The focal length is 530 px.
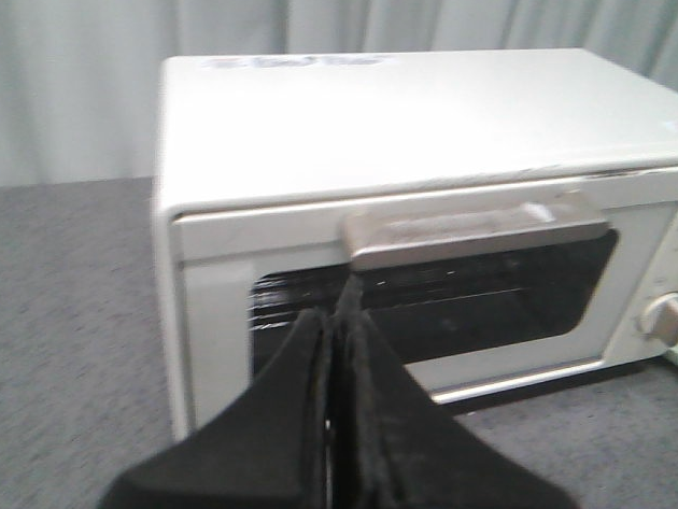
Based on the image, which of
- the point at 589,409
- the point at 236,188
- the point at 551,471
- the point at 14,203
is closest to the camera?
the point at 236,188

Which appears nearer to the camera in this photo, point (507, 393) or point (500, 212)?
point (500, 212)

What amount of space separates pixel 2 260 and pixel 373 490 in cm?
54.6

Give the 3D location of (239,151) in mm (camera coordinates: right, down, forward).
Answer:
(-51, -53, 267)

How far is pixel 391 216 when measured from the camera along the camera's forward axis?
0.248m

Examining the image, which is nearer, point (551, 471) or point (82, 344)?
point (551, 471)

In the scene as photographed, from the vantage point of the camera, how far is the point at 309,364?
0.094 meters

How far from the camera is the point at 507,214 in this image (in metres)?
0.253

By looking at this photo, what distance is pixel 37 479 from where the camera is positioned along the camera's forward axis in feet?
1.099

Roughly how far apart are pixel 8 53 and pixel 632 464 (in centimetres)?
65.1

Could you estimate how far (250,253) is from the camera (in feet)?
0.810

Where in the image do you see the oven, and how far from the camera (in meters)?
(426, 220), 0.246 meters

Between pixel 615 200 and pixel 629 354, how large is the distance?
161 mm

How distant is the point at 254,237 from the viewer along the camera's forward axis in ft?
0.790

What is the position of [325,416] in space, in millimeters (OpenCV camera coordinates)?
(-2, 29, 95)

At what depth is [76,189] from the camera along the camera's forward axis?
0.610 meters

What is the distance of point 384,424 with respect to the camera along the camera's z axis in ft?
0.239

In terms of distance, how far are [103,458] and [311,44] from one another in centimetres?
43.9
